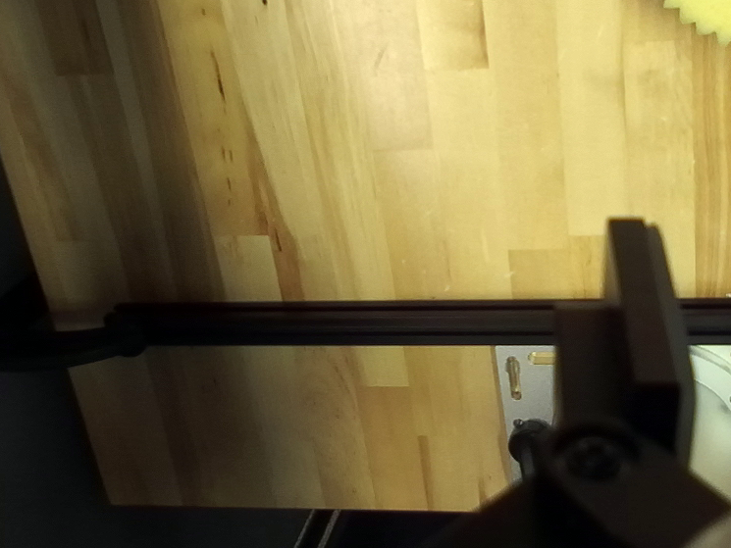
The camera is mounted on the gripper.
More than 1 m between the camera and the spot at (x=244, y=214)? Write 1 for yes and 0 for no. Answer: 0
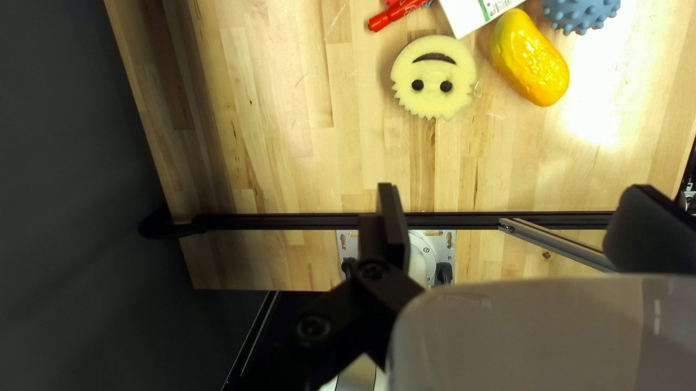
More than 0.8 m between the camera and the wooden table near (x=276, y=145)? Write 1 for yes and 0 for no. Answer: 0
